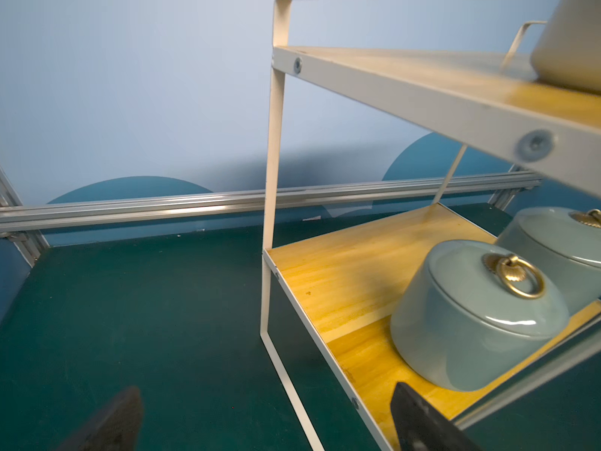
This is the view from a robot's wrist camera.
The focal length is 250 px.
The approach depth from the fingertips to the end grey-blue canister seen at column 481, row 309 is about 0.048 metres.
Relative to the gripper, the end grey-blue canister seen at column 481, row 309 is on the right.
